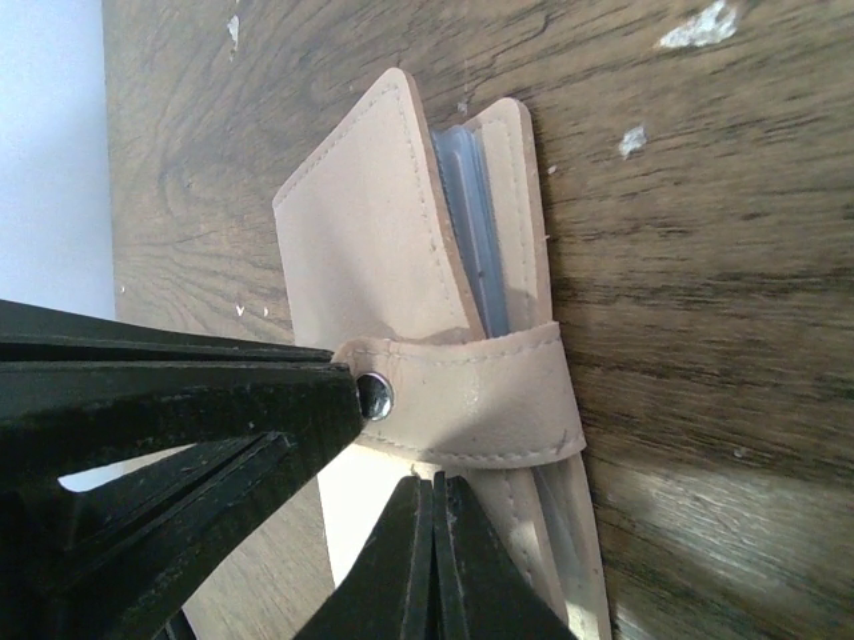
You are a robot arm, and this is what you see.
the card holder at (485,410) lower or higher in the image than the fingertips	higher
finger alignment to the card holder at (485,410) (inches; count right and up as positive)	[0.3, 0.9]
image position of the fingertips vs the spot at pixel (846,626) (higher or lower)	higher
